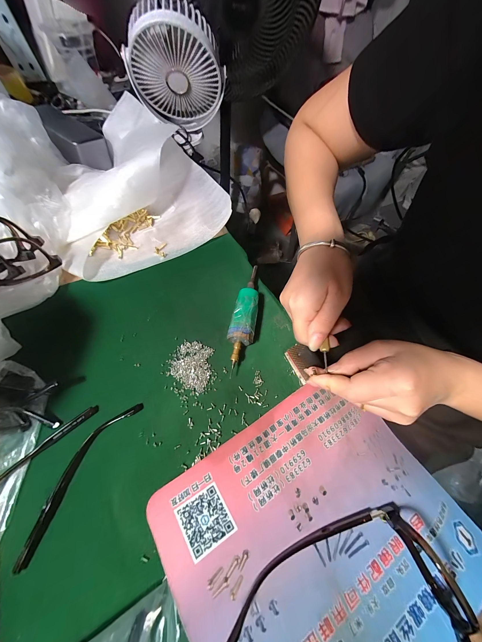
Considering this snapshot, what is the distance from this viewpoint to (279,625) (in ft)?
0.506

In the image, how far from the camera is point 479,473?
59.1 cm

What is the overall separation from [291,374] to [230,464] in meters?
0.105

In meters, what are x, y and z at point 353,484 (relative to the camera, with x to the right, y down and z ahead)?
(0.101, 0.146, 0.192)

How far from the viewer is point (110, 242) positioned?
312 millimetres

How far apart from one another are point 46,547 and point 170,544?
9.7 centimetres

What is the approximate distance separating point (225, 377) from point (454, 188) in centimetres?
33.8

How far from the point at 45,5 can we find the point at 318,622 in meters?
0.990

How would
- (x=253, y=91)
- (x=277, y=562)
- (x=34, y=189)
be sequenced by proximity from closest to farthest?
(x=277, y=562), (x=34, y=189), (x=253, y=91)

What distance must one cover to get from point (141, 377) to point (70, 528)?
125 millimetres

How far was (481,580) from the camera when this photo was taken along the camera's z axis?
167mm

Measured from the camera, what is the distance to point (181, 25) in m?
0.306

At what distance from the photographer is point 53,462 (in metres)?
0.195

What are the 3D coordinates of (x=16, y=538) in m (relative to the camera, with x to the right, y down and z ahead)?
(-0.176, 0.171, 0.172)

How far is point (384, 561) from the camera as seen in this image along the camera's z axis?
0.566 ft

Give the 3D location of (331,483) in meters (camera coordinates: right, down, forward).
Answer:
(0.081, 0.146, 0.193)

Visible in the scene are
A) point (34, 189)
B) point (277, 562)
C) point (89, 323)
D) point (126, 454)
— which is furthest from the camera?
point (34, 189)

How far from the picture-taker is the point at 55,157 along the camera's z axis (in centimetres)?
32.6

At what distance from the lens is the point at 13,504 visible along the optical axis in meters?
0.179

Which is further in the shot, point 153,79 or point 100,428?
point 153,79

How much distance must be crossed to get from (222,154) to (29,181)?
36.56 inches

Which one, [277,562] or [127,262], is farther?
[127,262]
